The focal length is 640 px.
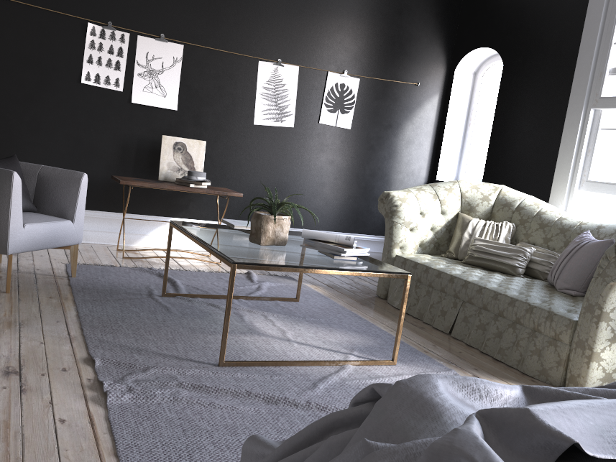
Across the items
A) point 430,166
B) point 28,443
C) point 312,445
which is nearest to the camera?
point 312,445

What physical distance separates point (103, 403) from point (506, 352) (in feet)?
8.65

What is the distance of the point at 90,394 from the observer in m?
2.73

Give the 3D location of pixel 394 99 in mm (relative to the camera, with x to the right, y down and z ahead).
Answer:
(1002, -1528, 7500)

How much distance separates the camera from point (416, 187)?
5842 millimetres

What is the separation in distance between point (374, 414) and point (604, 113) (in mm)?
5290

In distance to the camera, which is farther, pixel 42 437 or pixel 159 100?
pixel 159 100

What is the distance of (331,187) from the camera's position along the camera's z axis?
7341mm

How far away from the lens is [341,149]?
7318mm

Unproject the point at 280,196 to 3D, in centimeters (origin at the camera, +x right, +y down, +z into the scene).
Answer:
(-30, -38, 710)

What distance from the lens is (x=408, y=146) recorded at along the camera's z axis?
769 cm

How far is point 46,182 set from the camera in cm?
470

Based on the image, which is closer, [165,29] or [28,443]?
[28,443]

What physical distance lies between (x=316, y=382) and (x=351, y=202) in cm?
441

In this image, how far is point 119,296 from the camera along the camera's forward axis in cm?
440

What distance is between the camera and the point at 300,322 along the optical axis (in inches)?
174

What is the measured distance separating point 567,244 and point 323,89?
324cm

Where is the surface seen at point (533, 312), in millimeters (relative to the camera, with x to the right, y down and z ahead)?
(1420, 512, 4036)

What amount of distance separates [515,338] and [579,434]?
320 cm

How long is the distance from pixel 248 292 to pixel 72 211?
1471 millimetres

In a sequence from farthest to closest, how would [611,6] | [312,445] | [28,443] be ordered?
[611,6], [28,443], [312,445]

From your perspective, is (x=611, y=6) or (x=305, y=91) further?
(x=305, y=91)

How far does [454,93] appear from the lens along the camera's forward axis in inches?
304
